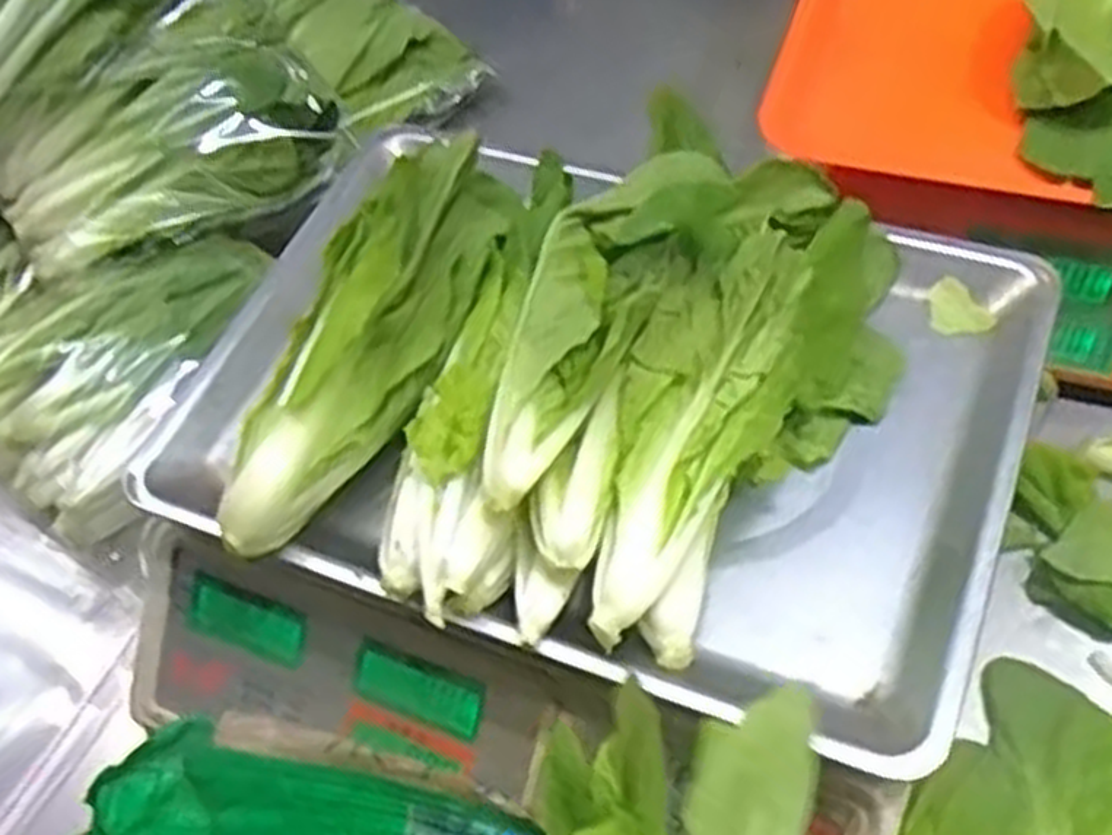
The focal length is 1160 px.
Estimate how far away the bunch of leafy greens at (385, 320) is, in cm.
48.7
